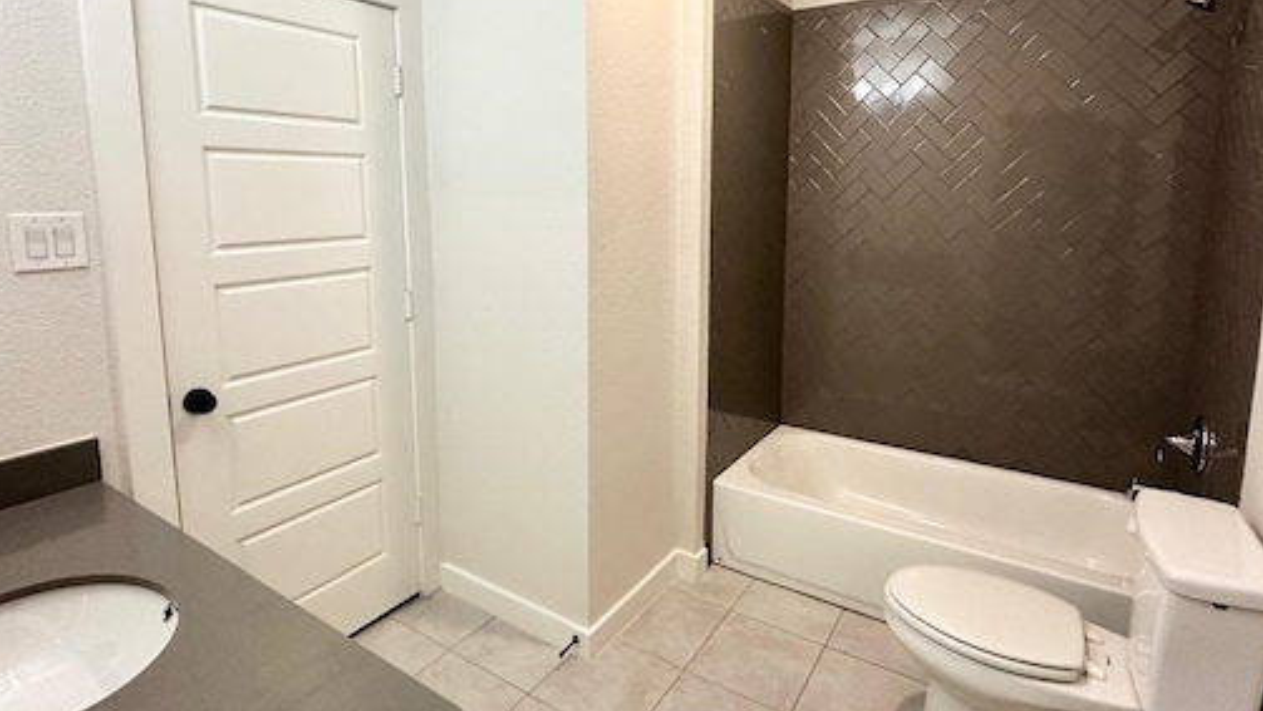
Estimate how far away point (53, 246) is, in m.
1.338
